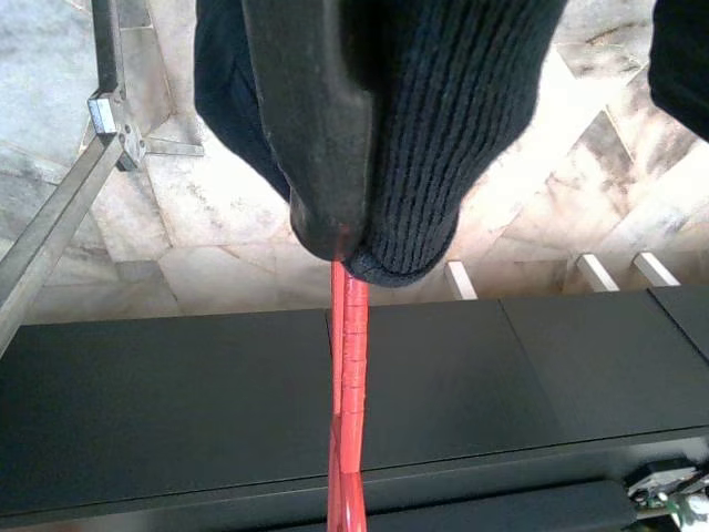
Operator: The point at [623, 124] and the point at [29, 151]: which of them is farther from the lens?
Robot: The farther one is the point at [623, 124].
Operator: What's the z-distance of the point at [530, 349] from the camera?
Robot: The depth is 83.0 centimetres.
Operator: What's the distance from my viewpoint to the point at [472, 176]?
Robot: Around 6.5 centimetres.
Operator: What's the camera depth reading for the point at [483, 213]?
Robot: About 103.1 centimetres from the camera.
Operator: Estimate how far the point at [70, 123] lies from the point at [29, 151] in the physical scene.
Robot: 9.6 centimetres
Operator: Please determine how far apart the point at [472, 176] and the point at [530, 349] are.
Robot: ~84.4 centimetres
Operator: For this image, determine the depth of the point at [70, 123].
Robot: I'd say 73.0 centimetres.
Operator: Can you tell how far the point at [543, 447] is from the camera?
Robot: Maybe 68.2 centimetres.
